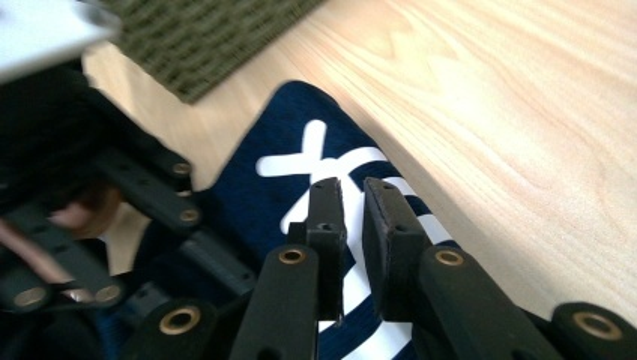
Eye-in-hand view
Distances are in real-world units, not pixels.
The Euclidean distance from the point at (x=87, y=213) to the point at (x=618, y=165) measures 24.6 cm.
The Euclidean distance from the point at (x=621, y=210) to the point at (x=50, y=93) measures 22.2 cm.
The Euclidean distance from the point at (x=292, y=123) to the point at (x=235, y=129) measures 9.2 cm.
